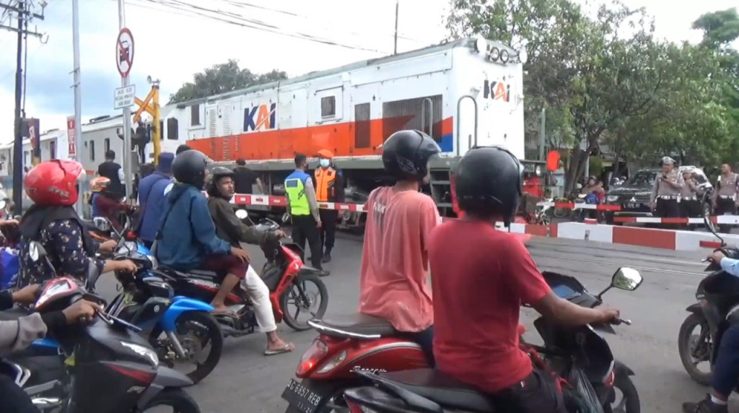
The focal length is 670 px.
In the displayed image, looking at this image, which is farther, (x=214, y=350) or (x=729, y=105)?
(x=729, y=105)

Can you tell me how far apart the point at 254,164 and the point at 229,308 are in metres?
12.9

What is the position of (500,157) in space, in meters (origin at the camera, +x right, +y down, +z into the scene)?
(0.52, -0.20, 2.67)

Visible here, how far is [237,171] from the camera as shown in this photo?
15.9 m

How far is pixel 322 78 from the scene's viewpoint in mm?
16062

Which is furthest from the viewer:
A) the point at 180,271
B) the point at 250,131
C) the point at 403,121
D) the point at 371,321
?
the point at 250,131

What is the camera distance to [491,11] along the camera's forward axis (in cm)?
2162

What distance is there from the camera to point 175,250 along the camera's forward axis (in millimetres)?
5387

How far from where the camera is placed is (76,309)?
9.72 ft

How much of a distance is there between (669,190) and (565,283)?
1169cm

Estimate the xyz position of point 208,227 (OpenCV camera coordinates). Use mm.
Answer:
(-1284, 164, 5359)

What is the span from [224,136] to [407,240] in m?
17.0

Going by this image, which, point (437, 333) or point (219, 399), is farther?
point (219, 399)

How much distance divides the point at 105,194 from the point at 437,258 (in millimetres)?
6647

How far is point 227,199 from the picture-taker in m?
6.23

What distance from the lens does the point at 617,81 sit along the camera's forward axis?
75.8ft

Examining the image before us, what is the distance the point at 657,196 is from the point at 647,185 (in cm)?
707

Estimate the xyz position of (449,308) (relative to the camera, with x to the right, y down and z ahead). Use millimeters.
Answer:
(315, 399, 2633)

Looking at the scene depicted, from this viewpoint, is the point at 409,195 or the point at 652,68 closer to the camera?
the point at 409,195

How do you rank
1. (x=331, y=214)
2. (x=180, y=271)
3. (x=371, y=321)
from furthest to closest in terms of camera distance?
(x=331, y=214) → (x=180, y=271) → (x=371, y=321)

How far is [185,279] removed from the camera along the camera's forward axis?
17.5 ft

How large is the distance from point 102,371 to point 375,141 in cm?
1160

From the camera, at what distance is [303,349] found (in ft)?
19.8
